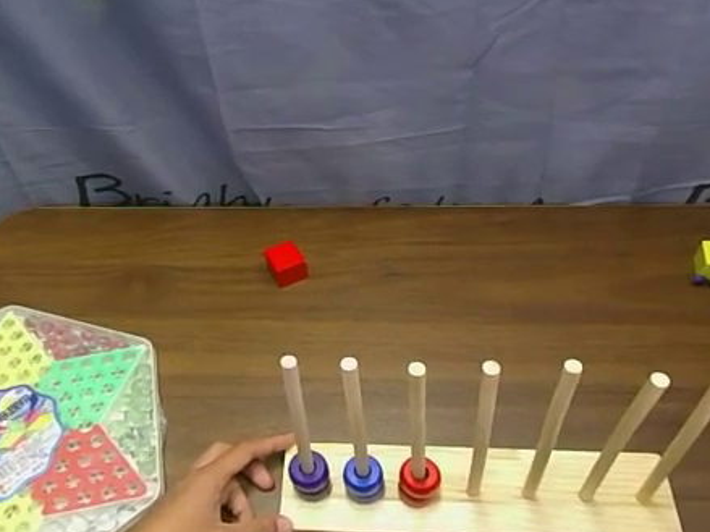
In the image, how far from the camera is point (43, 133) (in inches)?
27.55

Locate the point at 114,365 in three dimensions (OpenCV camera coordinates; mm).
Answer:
(-207, 93, 654)

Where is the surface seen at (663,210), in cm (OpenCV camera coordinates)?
(30.1, -6.3, 76.5)

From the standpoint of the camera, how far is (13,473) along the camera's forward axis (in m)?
0.591

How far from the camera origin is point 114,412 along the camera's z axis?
63.3 centimetres

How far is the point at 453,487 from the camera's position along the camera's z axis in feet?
1.915

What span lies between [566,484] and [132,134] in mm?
499

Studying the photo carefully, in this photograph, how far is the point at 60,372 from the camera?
0.650 meters

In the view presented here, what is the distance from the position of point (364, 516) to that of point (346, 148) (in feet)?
1.128

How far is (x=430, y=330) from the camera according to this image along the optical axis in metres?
0.682

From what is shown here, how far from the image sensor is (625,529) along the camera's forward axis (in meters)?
0.560

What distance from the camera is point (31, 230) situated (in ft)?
2.476

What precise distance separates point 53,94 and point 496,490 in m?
0.518

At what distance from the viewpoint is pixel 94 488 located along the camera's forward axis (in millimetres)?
592

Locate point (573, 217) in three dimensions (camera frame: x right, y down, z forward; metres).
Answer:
(0.215, -0.055, 0.764)
